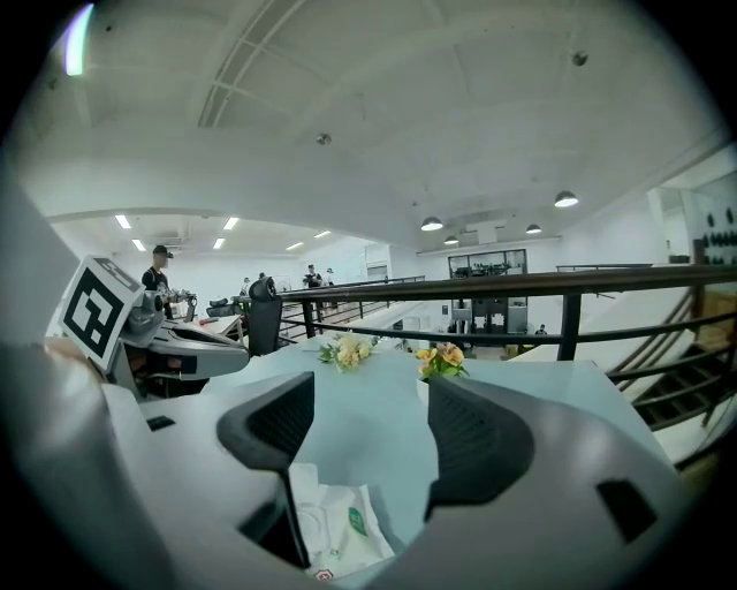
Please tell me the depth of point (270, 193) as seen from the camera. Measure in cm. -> It's roughly 228.7 cm from the lens.
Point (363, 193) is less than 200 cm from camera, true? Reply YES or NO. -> NO.
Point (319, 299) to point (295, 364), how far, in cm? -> It's about 51.7 cm.
